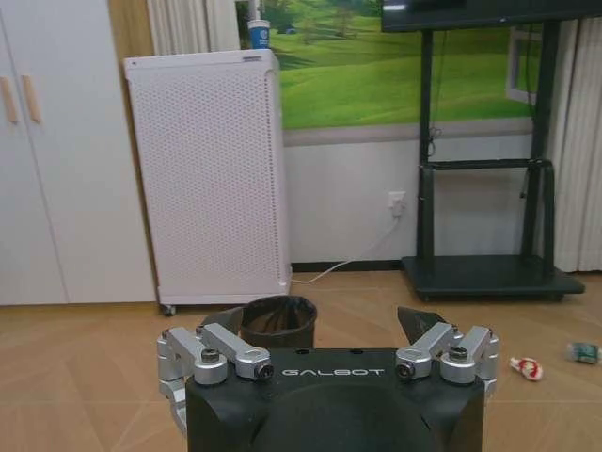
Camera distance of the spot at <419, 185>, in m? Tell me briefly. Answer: Roughly 1.82 m.
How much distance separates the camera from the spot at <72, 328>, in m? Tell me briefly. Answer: Estimated at 1.56 m.
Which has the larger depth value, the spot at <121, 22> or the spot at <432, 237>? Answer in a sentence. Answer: The farther one is the spot at <432, 237>.
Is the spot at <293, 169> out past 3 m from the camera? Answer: no
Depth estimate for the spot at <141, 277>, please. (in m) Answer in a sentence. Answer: It's 1.58 m away.
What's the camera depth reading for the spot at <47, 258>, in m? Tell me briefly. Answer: 1.57 m.
